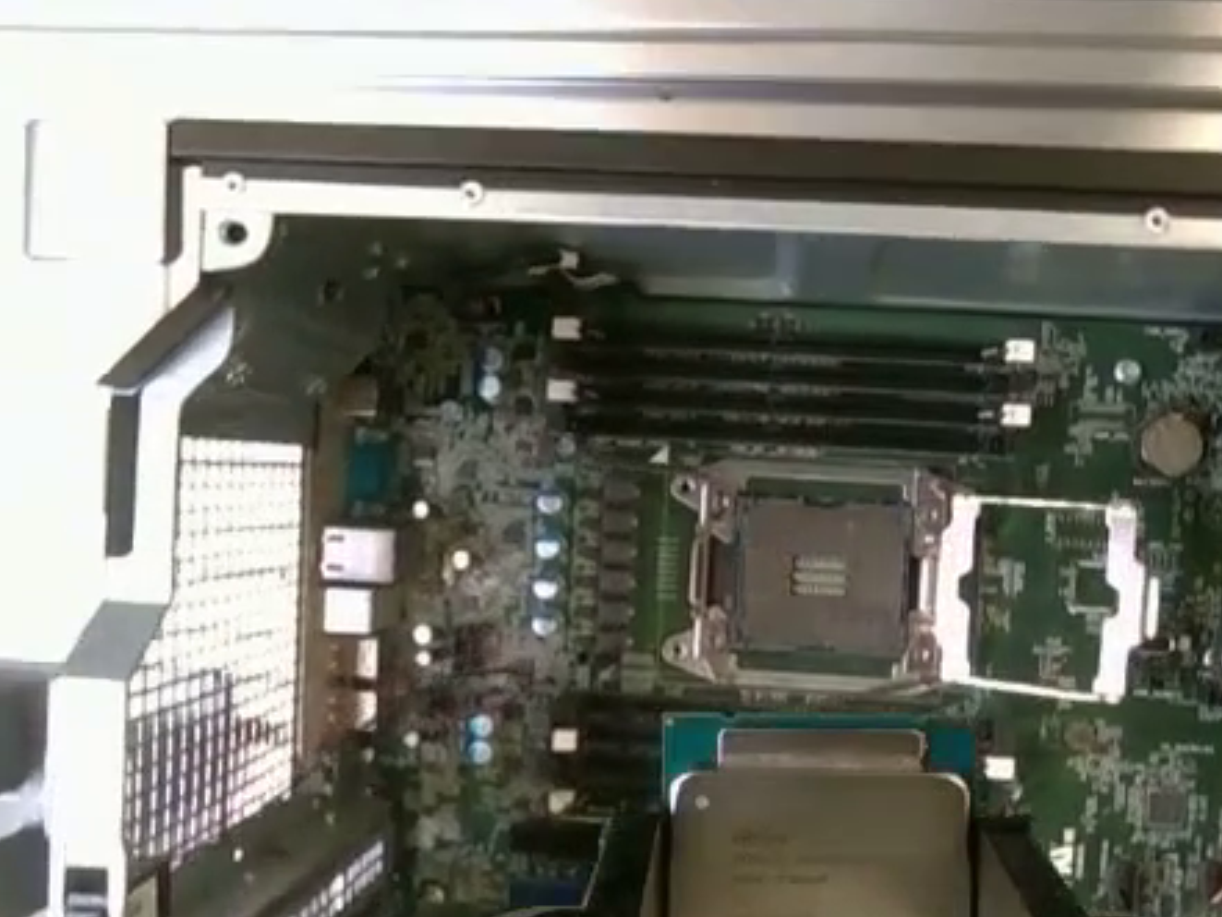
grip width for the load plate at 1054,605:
2.7 inches
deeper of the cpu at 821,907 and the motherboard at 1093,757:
The motherboard
